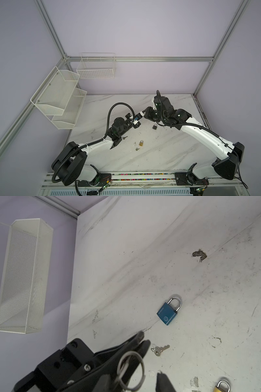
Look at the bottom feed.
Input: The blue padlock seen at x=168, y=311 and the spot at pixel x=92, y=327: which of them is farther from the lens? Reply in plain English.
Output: For the blue padlock seen at x=168, y=311 versus the spot at pixel x=92, y=327, the deeper object is the spot at pixel x=92, y=327.
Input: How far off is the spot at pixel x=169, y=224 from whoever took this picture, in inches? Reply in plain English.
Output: The spot at pixel x=169, y=224 sits 15.8 inches from the camera.
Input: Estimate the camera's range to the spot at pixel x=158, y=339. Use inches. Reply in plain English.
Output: In this image, the depth of the spot at pixel x=158, y=339 is roughly 15.3 inches.
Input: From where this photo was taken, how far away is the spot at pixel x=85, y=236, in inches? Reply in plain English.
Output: Along the camera's viewing axis, the spot at pixel x=85, y=236 is 25.7 inches out.
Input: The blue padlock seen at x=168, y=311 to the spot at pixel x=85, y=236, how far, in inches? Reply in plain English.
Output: Between the blue padlock seen at x=168, y=311 and the spot at pixel x=85, y=236, the distance is 18.6 inches.
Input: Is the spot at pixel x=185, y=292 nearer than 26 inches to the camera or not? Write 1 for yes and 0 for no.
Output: 1
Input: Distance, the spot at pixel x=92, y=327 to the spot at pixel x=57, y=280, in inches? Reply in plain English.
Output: The Euclidean distance from the spot at pixel x=92, y=327 to the spot at pixel x=57, y=280 measures 10.5 inches.
